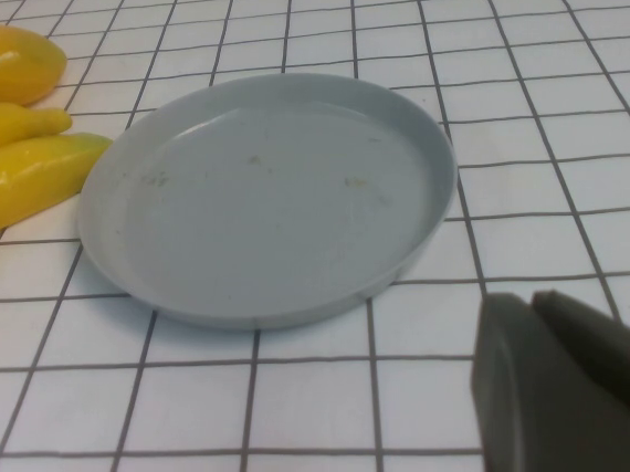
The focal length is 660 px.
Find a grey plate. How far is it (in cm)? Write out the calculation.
Pixel: (266, 190)
Edges: (79, 227), (458, 176)
Apparent size = sqrt((458 - 79)^2 + (227 - 176)^2) = 382 px
Actual size ≈ 18.3 cm
Distance = focal length * actual size / apparent size = 660 * 18.3 / 382 = 31.6 cm
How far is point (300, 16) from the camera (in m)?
0.488
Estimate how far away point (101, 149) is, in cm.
37.2
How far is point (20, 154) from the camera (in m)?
0.349
